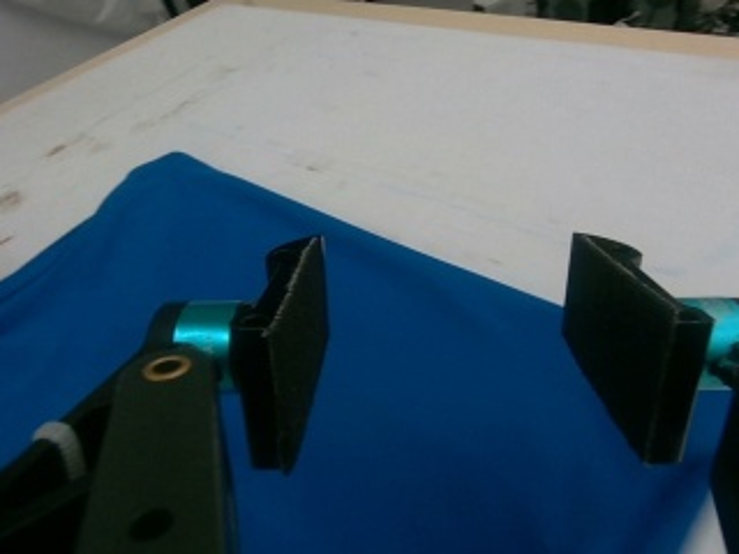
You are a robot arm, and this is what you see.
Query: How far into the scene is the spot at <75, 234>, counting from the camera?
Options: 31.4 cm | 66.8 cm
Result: 31.4 cm
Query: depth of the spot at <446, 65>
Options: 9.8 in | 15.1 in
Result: 15.1 in
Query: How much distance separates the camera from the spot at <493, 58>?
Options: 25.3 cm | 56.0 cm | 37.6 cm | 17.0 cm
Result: 37.6 cm
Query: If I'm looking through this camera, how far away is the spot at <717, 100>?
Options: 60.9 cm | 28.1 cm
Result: 28.1 cm
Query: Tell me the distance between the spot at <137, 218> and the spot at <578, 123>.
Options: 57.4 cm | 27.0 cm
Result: 27.0 cm
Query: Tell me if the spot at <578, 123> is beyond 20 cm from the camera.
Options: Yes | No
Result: Yes
